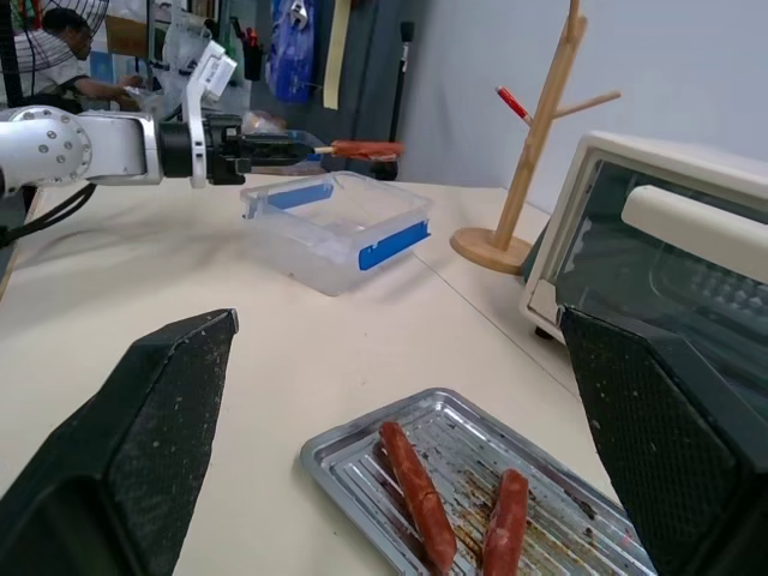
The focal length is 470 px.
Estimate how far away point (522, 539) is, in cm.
22.8
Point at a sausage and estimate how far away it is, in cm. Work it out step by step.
Position in the image: (423, 498)
Edges: (405, 501), (435, 488)
Apparent span = sqrt((435 - 405)^2 + (501 - 488)^2) = 33 px
Actual span: about 1.6 cm
Distance = focal length * actual span / apparent span = 470 * 1.6 / 33 = 22.8 cm
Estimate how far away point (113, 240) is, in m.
0.45
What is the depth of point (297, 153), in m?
0.45
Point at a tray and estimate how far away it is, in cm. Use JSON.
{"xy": [580, 533], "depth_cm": 25.1}
